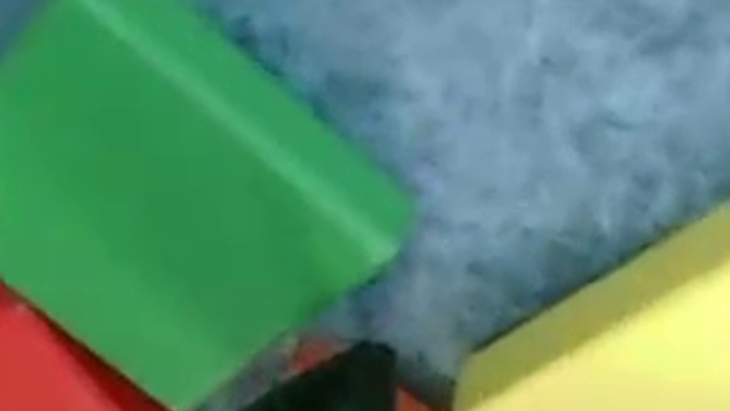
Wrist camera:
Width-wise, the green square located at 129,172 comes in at 3 cm.
